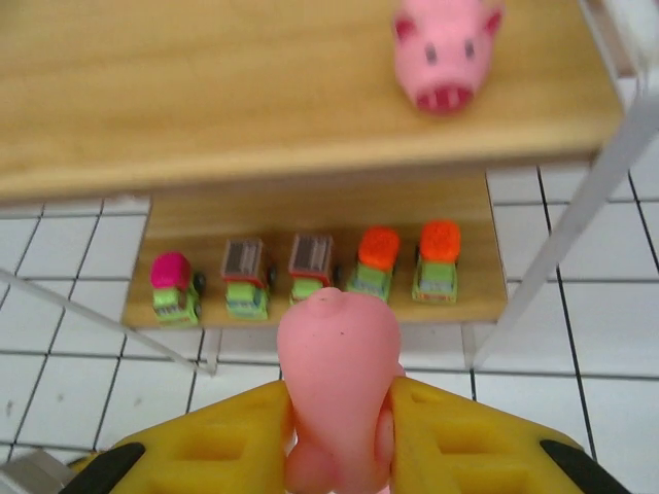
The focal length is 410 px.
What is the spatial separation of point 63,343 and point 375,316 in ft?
1.780

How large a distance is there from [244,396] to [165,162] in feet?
0.329

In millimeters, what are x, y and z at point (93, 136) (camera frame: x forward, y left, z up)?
(161, 94, 46)

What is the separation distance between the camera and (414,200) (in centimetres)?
32.3

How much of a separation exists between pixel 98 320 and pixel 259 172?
22.2 cm

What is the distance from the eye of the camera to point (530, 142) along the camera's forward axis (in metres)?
0.127

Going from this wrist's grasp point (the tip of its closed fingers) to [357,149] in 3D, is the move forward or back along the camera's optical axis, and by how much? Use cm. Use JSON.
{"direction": "forward", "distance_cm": 4.3}

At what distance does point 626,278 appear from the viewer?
0.428 metres

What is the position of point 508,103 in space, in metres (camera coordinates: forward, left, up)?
(0.134, -0.059, 0.049)

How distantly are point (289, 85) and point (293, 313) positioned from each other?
0.100 m

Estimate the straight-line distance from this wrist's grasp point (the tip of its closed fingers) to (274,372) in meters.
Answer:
0.369

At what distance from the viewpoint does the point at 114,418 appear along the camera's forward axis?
0.448 m

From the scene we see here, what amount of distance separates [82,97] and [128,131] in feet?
0.119

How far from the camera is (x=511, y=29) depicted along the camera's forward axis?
0.150 metres

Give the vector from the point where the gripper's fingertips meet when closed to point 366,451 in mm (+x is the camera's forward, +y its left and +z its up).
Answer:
(-10, -6, -7)

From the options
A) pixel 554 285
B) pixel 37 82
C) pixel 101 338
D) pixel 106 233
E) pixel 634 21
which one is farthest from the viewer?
pixel 106 233

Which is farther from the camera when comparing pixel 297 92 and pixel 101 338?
pixel 101 338

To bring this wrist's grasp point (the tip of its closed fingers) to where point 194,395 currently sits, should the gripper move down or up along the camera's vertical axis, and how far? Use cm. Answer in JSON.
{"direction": "down", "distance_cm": 12.5}

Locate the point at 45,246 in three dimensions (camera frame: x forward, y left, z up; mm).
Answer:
(574, 404, 7)

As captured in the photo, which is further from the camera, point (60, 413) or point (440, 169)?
point (60, 413)

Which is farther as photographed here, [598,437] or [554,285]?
[554,285]

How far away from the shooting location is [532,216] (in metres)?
0.476

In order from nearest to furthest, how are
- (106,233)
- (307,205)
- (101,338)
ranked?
(307,205) < (101,338) < (106,233)

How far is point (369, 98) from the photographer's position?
0.477 feet

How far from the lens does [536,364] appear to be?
1.326ft

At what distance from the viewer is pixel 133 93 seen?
0.554 ft

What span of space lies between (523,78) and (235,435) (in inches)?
5.53
